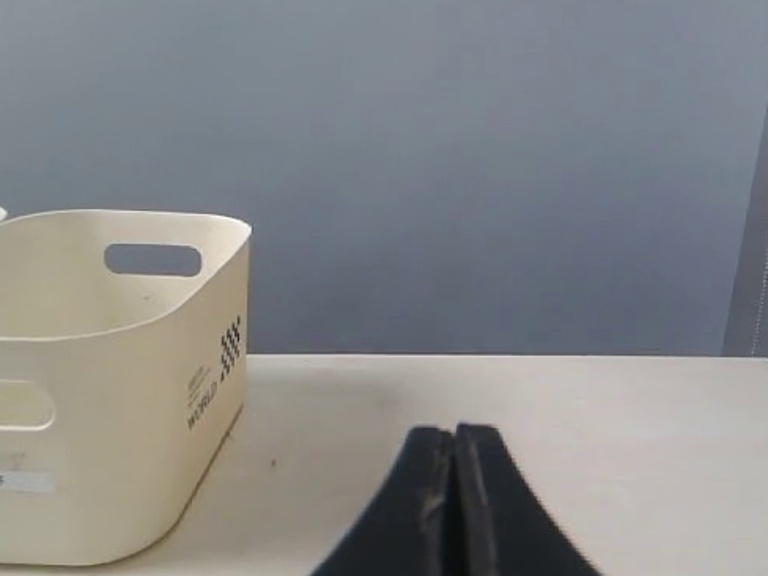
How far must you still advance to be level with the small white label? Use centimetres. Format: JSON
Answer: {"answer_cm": 24.7}
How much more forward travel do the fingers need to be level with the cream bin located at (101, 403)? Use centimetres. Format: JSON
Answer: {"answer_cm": 25.0}
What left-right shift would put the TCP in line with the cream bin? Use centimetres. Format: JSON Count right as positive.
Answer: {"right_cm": -17.9}
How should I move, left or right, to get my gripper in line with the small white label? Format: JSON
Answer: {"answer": "left"}
